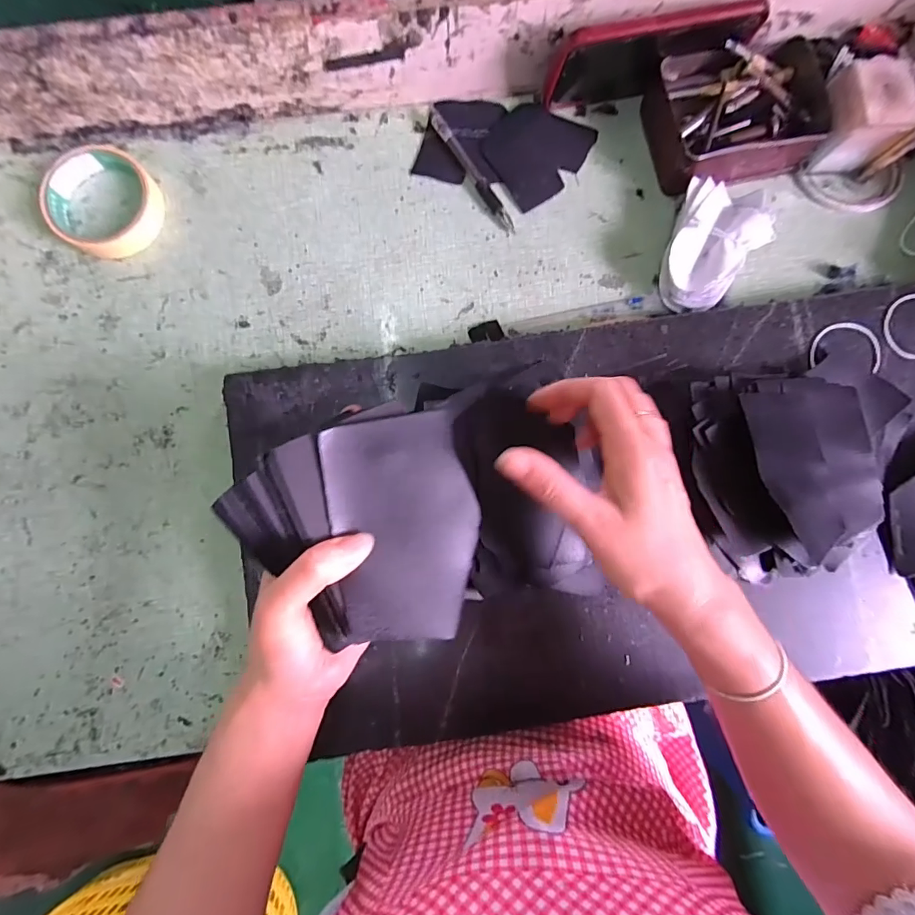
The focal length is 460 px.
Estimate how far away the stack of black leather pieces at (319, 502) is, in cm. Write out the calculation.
Edge pixels: (213, 511), (480, 511)
Real size: about 13.7 cm
Size in pixels = 480 - 213 = 267 px
Distance from the camera = focal length * real size / size in pixels = 460 * 13.7 / 267 = 23.6 cm
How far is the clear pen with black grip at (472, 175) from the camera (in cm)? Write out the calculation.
Edge pixels: (429, 108), (512, 232)
Real size: about 12.9 cm
Size in pixels = sqrt((512 - 429)^2 + (232 - 108)^2) = 149 px
Distance from the camera = focal length * real size / size in pixels = 460 * 12.9 / 149 = 39.8 cm
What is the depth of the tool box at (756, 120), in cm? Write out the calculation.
Edge pixels: (640, 116), (831, 116)
Real size: about 16.4 cm
Size in pixels = 831 - 640 = 191 px
Distance from the camera = focal length * real size / size in pixels = 460 * 16.4 / 191 = 39.5 cm
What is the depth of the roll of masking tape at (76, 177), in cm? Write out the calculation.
Edge pixels: (38, 201), (165, 201)
Real size: about 10.5 cm
Size in pixels = 165 - 38 = 127 px
Distance from the camera = focal length * real size / size in pixels = 460 * 10.5 / 127 = 38.0 cm
